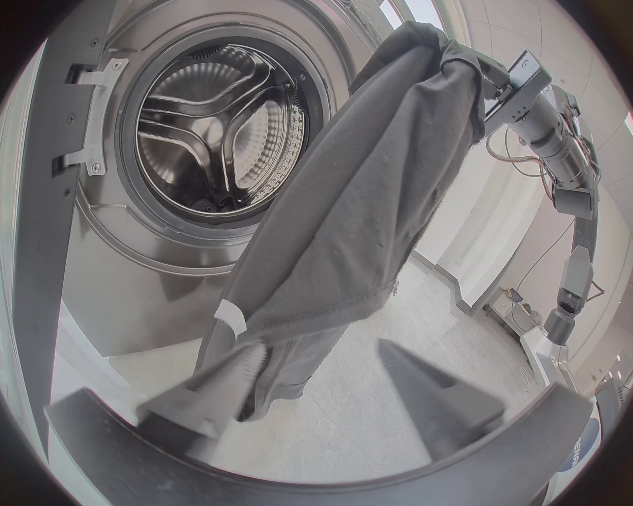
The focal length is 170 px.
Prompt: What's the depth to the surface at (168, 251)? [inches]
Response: 8.4 in or so.

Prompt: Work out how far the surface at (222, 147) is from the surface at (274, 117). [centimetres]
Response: My estimate is 19.2 cm.

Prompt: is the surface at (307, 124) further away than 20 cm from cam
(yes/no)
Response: Yes.

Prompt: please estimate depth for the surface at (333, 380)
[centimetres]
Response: About 42.8 cm.

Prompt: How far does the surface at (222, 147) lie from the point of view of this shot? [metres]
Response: 0.385 m or so.

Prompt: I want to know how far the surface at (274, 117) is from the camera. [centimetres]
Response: Estimated at 44.0 cm.

